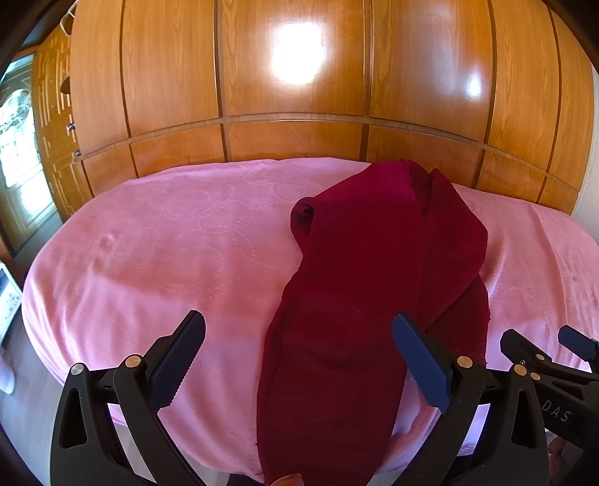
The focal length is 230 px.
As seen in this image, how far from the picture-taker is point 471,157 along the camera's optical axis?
1.683 ft

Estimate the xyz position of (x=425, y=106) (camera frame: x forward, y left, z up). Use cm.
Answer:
(46.1, -33.7, 38.2)

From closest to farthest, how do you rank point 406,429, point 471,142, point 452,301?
point 406,429, point 452,301, point 471,142

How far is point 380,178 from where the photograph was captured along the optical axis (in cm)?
41.2

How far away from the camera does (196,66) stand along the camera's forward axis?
17.67 inches

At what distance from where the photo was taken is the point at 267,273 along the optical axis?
0.924 ft

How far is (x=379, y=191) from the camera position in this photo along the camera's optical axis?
0.371m

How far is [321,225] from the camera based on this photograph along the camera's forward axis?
1.058 ft

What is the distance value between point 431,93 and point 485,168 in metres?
0.299

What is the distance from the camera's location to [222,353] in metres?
0.196

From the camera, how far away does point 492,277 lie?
243 millimetres

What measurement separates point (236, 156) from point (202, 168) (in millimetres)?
108

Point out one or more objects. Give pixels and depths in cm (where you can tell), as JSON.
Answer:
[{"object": "glossy wooden panelled wardrobe", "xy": [291, 82], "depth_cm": 48.0}, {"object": "dark red garment", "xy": [359, 283]}, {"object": "pink cloth-covered table", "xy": [157, 239], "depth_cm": 32.9}]

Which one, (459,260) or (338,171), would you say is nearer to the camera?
(459,260)

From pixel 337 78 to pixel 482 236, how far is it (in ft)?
1.611

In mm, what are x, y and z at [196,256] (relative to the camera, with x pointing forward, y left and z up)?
(297, 144, -11)

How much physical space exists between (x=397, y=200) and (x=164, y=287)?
0.367m

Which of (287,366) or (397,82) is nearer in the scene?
(287,366)
